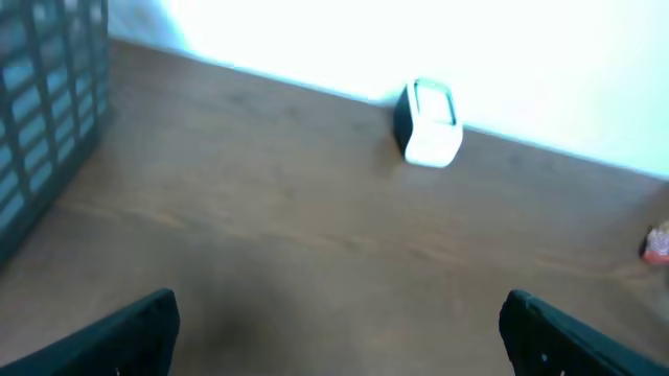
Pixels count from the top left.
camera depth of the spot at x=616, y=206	66.7 centimetres
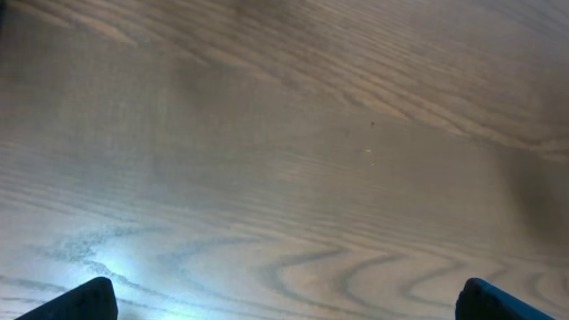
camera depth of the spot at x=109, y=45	37.0 centimetres
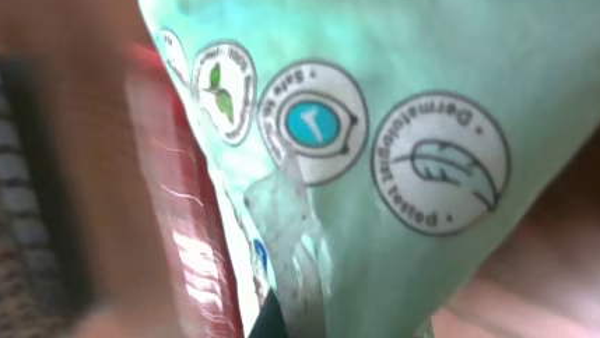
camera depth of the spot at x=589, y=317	10.0 centimetres
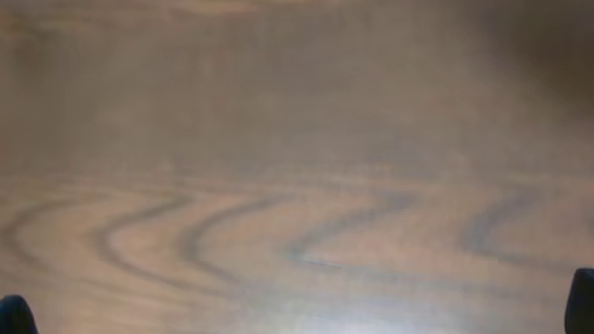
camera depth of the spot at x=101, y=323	48.4 centimetres
